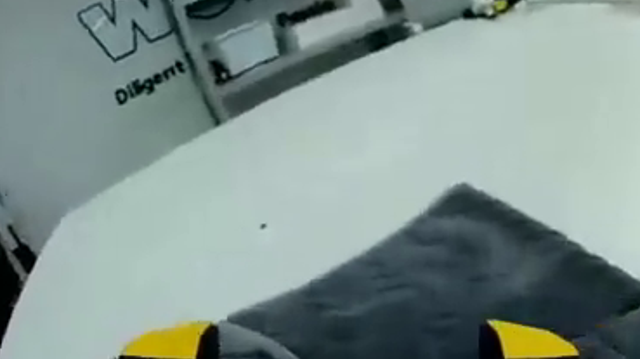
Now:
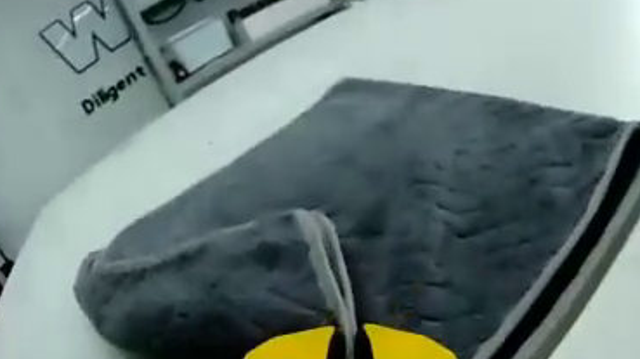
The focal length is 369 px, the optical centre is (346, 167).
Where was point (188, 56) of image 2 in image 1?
[231, 57]
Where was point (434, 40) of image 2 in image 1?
[553, 131]
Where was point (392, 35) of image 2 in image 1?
[490, 102]
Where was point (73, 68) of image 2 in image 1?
[109, 55]
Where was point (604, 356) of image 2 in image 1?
out of view
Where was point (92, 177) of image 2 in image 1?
[112, 203]
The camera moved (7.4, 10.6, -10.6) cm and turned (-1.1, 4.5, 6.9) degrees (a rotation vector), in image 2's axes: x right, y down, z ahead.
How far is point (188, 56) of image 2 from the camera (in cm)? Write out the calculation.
Same point in image 1: (231, 57)
Lens distortion: too large to triangulate
Depth ≈ 212.9 cm
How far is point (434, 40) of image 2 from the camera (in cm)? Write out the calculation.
Same point in image 1: (553, 131)
Lens distortion: too large to triangulate
Depth ≈ 49.4 cm
